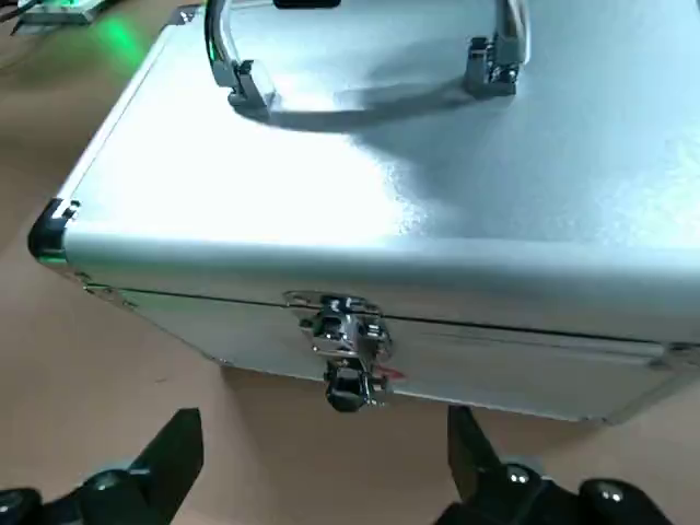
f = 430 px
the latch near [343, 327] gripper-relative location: Right: 0.6 cm, up: 3.5 cm, back: 1.1 cm
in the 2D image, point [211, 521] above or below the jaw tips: Below
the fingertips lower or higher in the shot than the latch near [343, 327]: Lower
